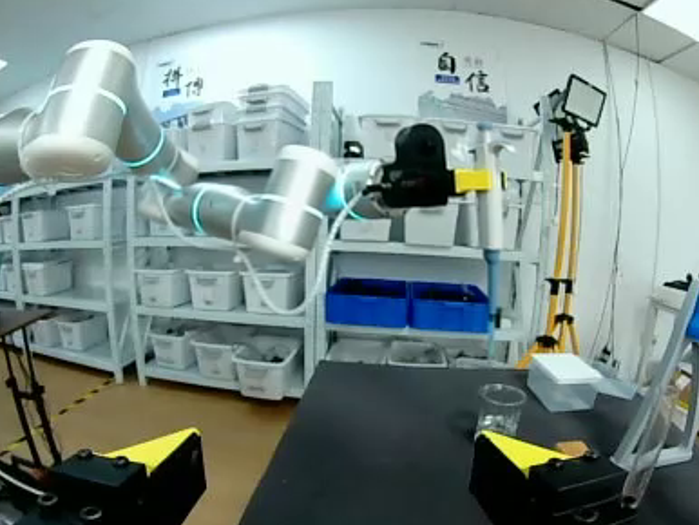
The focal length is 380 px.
**Question:** Checking: how far is the spot at pixel [444, 241] from my camera right now in m? Round it.
**Answer:** Around 1.8 metres.

**Question:** Checking: how far is the spot at pixel [183, 29] from my camera right now in m? Round it.
**Answer:** Around 2.4 metres.

**Question:** Checking: how far is the spot at pixel [149, 411] from my camera right now in m? Round it.
**Answer:** Around 1.8 metres.

